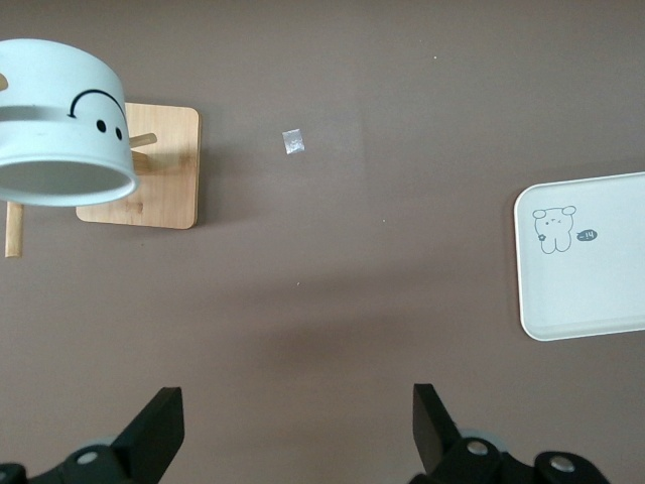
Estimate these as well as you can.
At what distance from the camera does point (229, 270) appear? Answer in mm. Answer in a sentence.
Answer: In camera coordinates, point (229, 270) has a depth of 541 millimetres.
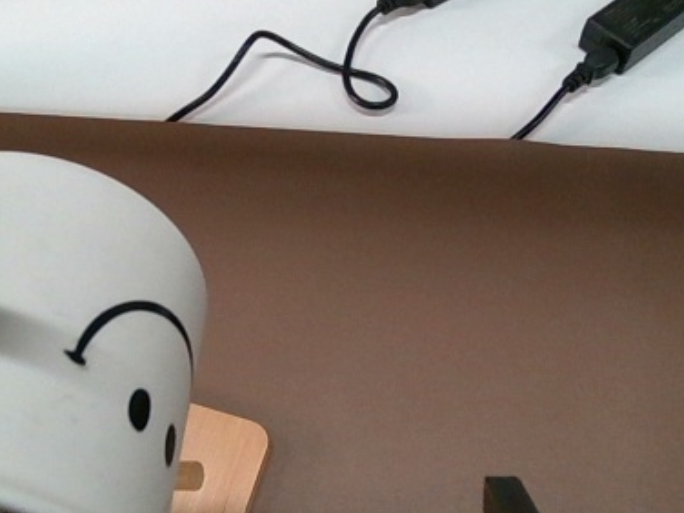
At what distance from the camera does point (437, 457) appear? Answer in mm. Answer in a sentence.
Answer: In camera coordinates, point (437, 457) has a depth of 403 millimetres.
